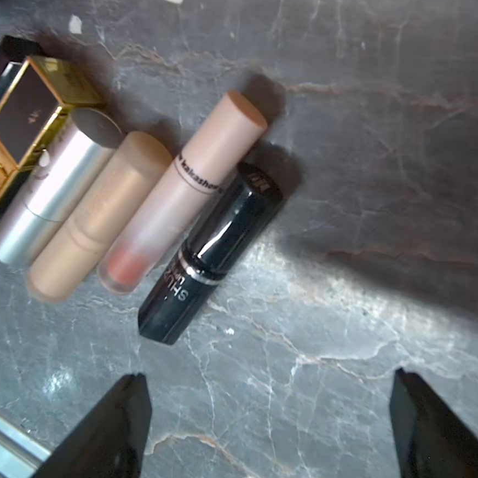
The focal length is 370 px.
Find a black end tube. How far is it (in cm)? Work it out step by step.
Pixel: (213, 253)
Edges: (184, 240), (228, 272)
Span in pixels = sqrt((228 - 184)**2 + (272 - 240)**2) = 54 px
Real span ~ 2.0 cm
Distance from the camera = focal length * real span / span in pixels = 370 * 2.0 / 54 = 13.7 cm
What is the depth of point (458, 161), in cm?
11.9
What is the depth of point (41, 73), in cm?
13.9
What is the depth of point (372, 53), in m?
0.122
